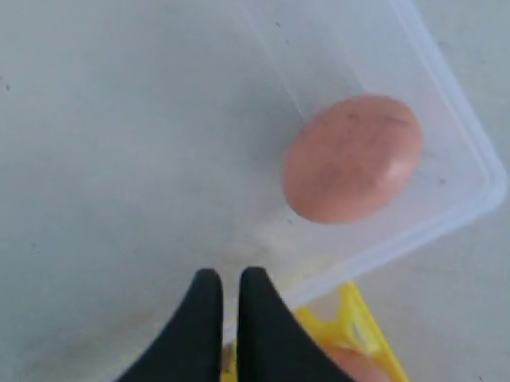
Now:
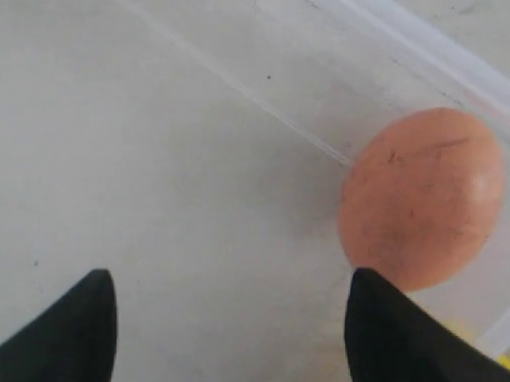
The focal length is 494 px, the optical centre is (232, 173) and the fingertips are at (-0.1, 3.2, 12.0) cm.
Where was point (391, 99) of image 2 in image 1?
[356, 81]
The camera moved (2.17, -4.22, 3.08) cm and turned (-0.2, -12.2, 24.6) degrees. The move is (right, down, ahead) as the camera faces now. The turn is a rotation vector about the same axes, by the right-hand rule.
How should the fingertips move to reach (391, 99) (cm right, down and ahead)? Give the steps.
Same point in image 1: (356, 81)
Lens distortion: small
Corrected for the turn = (356, 81) rotated by (0.2, 12.2, -24.6) degrees = (417, 3)
Shift in y = 3 − 99 = -96 px
Pixels from centre = 3 − 173 = -170 px
Depth = (focal length × move down − pixels from centre × move ahead) / shift = (494 × (-4.22) − (-170) × 3.08) / (-96) = (-2084.68 − (-523.6)) / (-96) = -1561.08 / (-96) = 16.3 cm
Right of the camera = (x − centre x) × depth / focal length = (391 − 232) × 16.3 / 494 = 5.2 cm
Down from the camera = (y − centre y) × depth / focal length = (99 − 173) × 16.3 / 494 = -2.4 cm
From the fingertips = (right, down, depth) − fingertips = (5.2, -2.4, 16.3) − (-0.1, 3.2, 12.0) = (5.3, -5.6, 4.3) cm
Between the fingers? no
